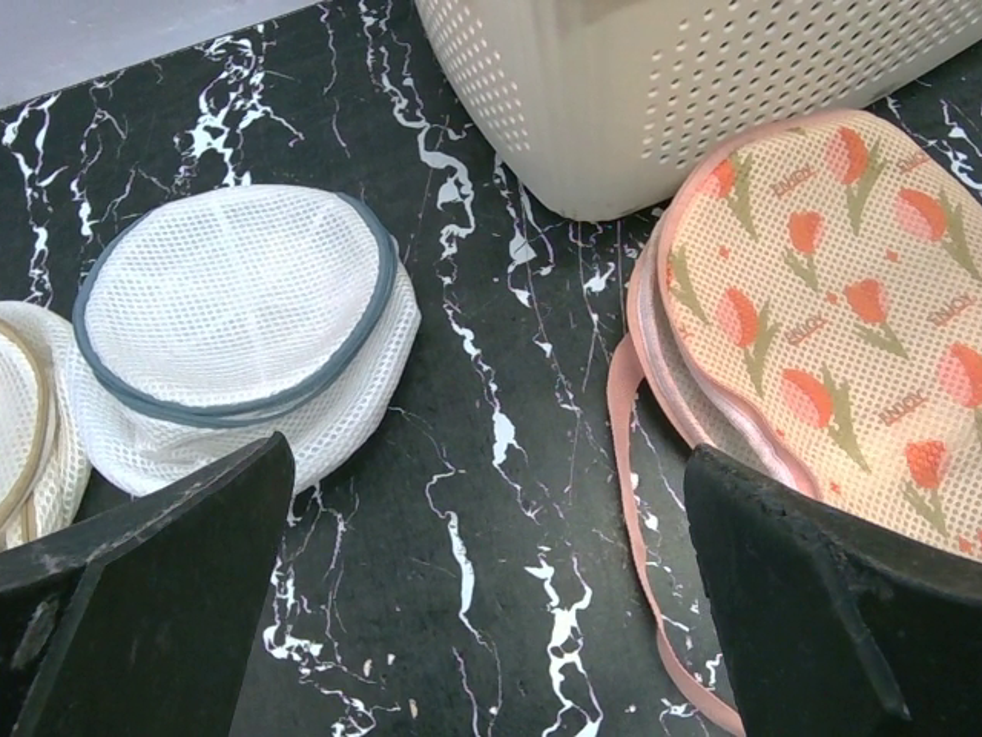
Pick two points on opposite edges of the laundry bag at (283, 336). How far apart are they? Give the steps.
Actual span: about 16.6 cm
Edges: (77, 344), (415, 331)
Span in the image = sqrt((415 - 77)^2 + (344 - 331)^2) = 338 px
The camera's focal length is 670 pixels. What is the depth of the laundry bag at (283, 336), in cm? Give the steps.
Depth = focal length * actual span / span in the image = 670 * 16.6 / 338 = 32.9 cm
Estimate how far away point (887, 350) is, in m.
0.297
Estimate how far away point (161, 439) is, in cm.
30.8
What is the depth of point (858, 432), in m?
0.284
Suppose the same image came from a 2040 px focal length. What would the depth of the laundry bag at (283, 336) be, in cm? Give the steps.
Depth = focal length * actual span / span in the image = 2040 * 16.6 / 338 = 100.2 cm
